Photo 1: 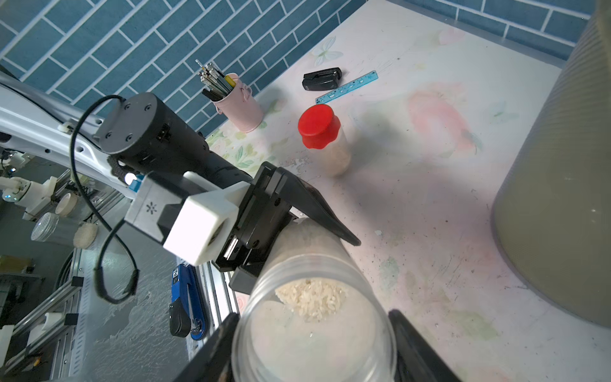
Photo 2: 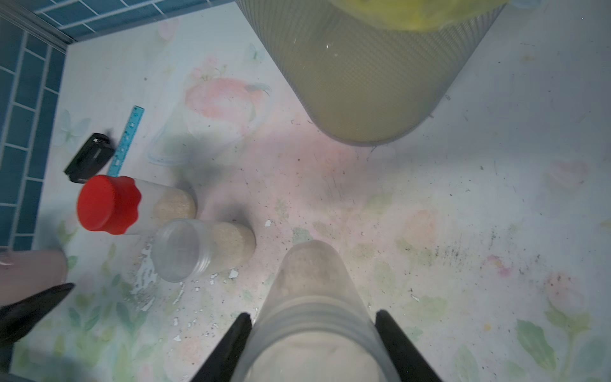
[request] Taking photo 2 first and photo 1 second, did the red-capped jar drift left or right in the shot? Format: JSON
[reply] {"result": "right"}
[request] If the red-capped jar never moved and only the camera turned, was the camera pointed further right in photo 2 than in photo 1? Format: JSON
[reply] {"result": "yes"}
